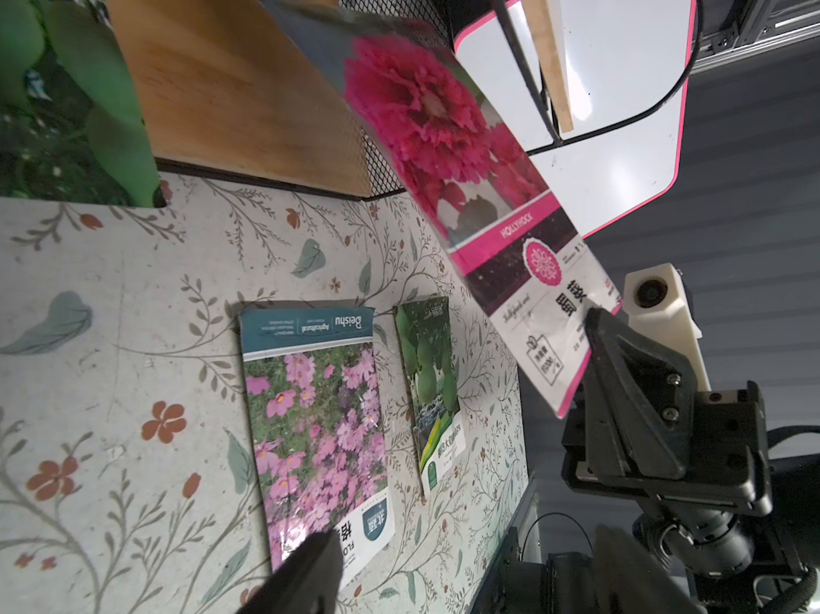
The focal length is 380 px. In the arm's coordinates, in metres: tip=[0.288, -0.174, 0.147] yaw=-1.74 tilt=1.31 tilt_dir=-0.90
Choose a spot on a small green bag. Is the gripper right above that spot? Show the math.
Small green bag: pixel (430, 394)
Going straight down, the gripper lands at: (133, 524)
Offset right in the image ≈ 0.240 m
Offset up in the image ≈ 0.090 m
Image right, in the arm's axes = (cos(yaw), sin(yaw)) = (cos(-1.74), sin(-1.74)) = (-0.168, -0.986)
Image up, in the arm's axes = (-sin(yaw), cos(yaw)) = (0.986, -0.168)
Move = offset right × image right + offset up × image up = 0.240 × (-0.168, -0.986) + 0.090 × (0.986, -0.168) = (0.048, -0.252) m
New position = tip + move = (0.288, -0.174) + (0.048, -0.252) = (0.336, -0.426) m
Length of the move = √(0.048² + (-0.252)²) = 0.257 m
Lined up (within 0.02 m)? 0.257 ≥ 0.02, so no
